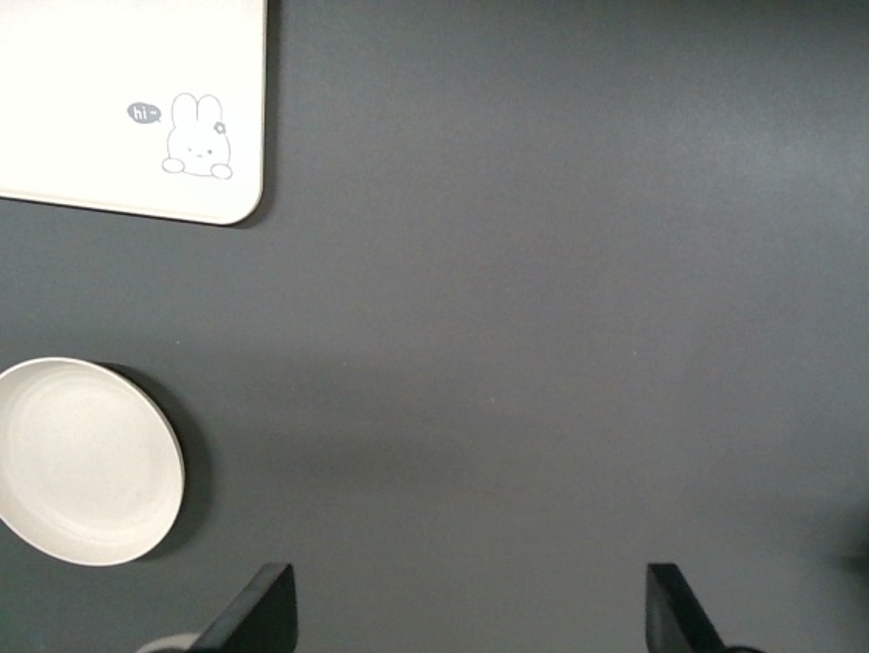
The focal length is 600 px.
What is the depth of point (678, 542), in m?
0.53
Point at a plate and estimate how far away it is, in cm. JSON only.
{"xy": [90, 455], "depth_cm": 55.5}
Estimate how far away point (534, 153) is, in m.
0.47
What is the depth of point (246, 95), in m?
0.47
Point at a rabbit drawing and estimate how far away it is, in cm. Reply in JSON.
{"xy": [197, 138], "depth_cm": 48.0}
